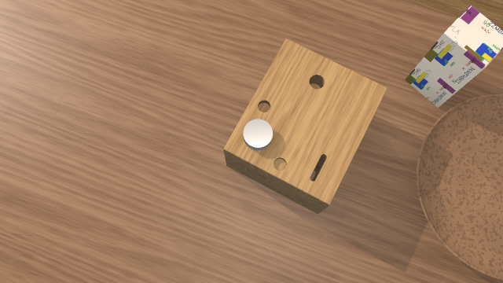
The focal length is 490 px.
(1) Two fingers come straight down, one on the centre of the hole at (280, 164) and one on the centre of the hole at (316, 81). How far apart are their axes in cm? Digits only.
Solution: 7.8
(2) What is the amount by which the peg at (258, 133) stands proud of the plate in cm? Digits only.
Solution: 1.0
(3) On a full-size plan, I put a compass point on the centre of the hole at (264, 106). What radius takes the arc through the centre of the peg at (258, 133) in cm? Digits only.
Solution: 2.7
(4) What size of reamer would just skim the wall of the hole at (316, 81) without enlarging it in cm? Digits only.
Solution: 1.3
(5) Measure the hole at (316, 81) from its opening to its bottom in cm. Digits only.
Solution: 2.0
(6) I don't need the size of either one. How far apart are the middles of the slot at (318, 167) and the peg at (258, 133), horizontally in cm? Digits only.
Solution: 5.5
